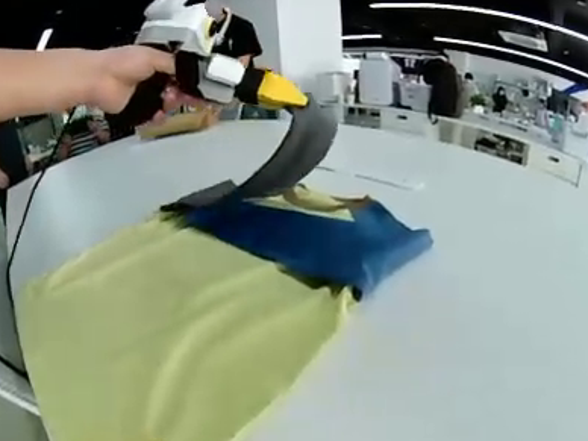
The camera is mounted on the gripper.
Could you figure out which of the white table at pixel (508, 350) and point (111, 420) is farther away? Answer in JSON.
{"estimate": "white table at pixel (508, 350)"}
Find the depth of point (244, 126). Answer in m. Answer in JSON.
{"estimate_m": 1.29}
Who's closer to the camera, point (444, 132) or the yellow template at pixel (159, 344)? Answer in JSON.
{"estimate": "yellow template at pixel (159, 344)"}
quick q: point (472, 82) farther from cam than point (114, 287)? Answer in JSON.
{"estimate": true}
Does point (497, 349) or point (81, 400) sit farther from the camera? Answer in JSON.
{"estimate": "point (497, 349)"}
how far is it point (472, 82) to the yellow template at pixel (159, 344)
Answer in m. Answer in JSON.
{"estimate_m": 6.57}
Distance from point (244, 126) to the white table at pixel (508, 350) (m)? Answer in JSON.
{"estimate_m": 1.25}
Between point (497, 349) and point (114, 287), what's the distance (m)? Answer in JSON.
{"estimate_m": 0.36}
